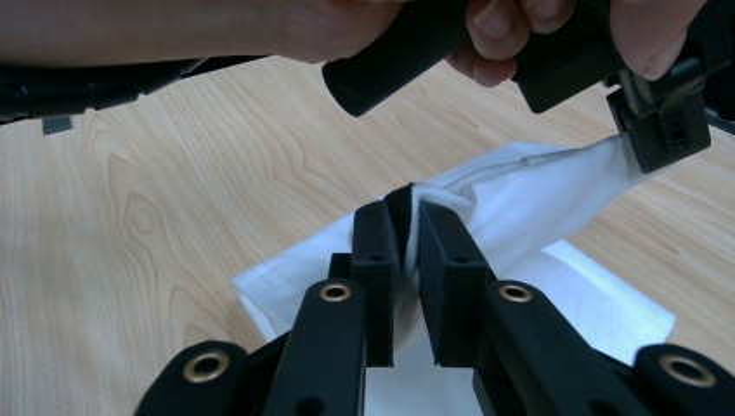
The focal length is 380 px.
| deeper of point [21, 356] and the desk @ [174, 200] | The desk @ [174, 200]. |
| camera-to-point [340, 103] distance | 138 millimeters. |
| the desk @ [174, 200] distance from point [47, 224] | 81 millimeters. |
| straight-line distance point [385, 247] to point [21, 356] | 221 millimeters. |
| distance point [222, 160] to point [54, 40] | 229 millimeters. |
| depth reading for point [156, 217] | 259 millimeters. |
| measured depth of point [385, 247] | 85 millimeters. |
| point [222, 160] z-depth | 303 millimeters. |
